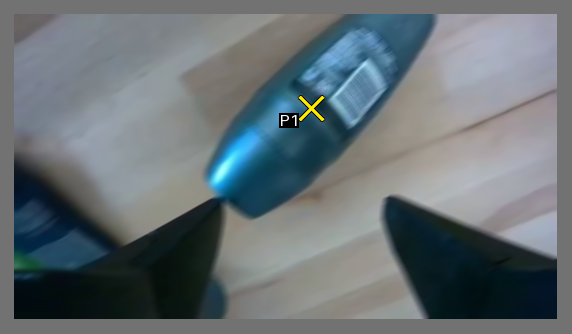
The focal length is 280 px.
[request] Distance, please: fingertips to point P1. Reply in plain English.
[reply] About 4.0 cm from point P1.
